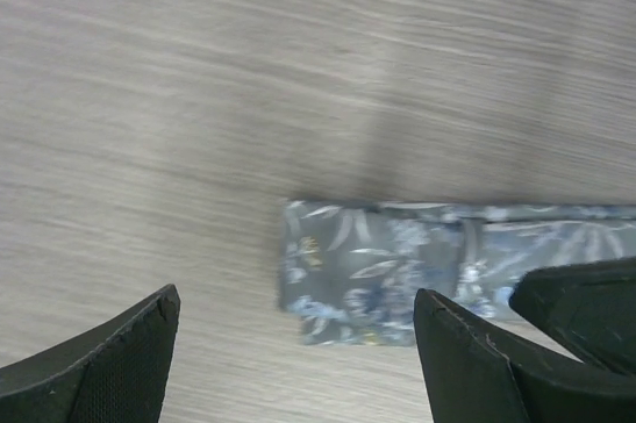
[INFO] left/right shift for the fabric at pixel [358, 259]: Right by 25 millimeters
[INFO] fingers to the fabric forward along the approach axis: 48 millimeters
